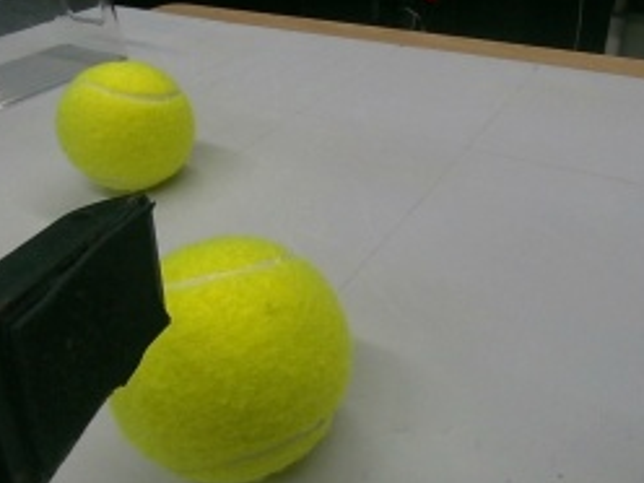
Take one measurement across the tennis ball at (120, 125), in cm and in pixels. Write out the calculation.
True span ≈ 6.2 cm
Endpoints: (58, 125), (193, 125)
Span in pixels = 193 − 58 = 135 px
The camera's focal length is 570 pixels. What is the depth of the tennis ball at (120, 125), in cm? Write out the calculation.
Distance = focal length × true span ÷ span in pixels = 570 × 6.2 ÷ 135 = 26.2 cm
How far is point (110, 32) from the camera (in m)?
0.456
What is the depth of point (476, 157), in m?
0.318
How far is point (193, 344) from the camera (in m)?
0.129
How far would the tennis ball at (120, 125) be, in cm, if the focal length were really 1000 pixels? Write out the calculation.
Distance = focal length × true span ÷ span in pixels = 1000 × 6.2 ÷ 135 = 45.9 cm
